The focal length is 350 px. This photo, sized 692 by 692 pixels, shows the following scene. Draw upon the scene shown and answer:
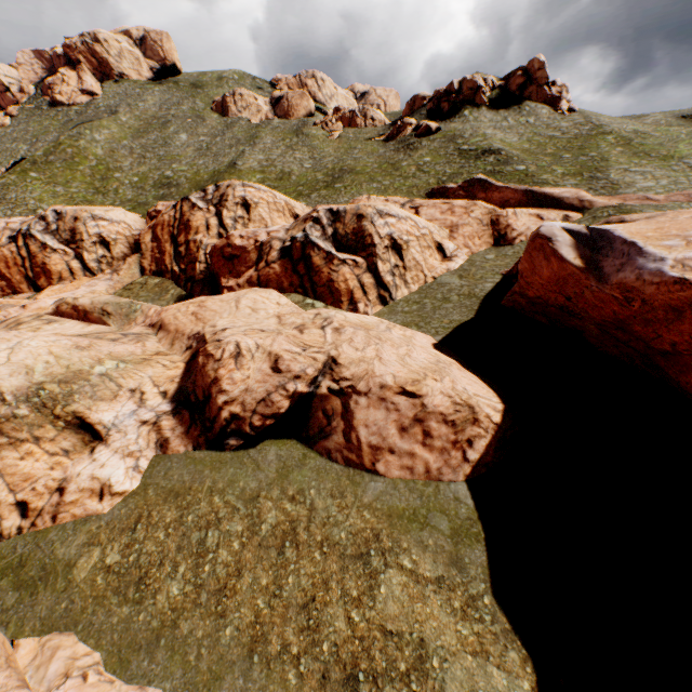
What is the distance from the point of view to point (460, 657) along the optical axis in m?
9.11

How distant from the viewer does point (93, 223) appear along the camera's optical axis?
35.8 m

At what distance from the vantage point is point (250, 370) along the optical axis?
15.9m

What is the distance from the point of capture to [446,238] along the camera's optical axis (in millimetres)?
29141

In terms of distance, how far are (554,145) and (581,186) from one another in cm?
1716

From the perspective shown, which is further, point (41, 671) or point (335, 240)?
point (335, 240)

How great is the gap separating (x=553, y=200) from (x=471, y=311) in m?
18.1

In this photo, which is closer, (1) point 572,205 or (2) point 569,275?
(2) point 569,275

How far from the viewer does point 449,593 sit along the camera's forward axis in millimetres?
10297

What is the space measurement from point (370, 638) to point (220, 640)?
4.44 m

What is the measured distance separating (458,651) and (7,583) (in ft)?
50.9

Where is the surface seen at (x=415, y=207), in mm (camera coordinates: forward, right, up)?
(33281, 6708, 13365)

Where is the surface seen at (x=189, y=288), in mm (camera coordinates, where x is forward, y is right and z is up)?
(29984, -13540, 5013)

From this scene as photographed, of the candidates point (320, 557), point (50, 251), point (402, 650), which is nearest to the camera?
point (402, 650)

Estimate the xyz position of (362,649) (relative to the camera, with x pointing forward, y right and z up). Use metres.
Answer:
(9.59, 0.46, -8.40)

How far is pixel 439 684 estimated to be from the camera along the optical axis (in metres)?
8.77

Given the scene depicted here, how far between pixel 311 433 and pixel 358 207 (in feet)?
57.9

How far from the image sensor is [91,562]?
12.5m

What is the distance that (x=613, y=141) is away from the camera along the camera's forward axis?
44.8 metres

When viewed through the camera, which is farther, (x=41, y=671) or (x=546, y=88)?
(x=546, y=88)

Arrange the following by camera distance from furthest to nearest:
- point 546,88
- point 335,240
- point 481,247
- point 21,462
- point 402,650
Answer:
point 546,88
point 481,247
point 335,240
point 21,462
point 402,650

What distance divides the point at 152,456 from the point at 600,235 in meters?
22.3

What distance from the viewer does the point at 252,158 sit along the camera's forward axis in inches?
2452
